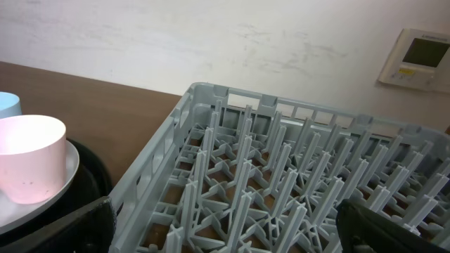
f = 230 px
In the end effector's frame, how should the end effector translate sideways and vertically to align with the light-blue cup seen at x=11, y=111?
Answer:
26.2 centimeters to the left, then 2.9 centimeters down
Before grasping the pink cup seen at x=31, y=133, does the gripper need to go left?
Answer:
Yes
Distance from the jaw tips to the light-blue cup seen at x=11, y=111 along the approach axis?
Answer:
Approx. 18.7 centimeters
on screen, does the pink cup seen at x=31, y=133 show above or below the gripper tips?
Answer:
Above
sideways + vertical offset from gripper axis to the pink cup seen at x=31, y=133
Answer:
23.2 centimeters to the left, then 5.0 centimeters down
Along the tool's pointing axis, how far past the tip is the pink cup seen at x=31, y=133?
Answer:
Approx. 17.1 centimeters
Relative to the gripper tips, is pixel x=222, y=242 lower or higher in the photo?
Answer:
Lower
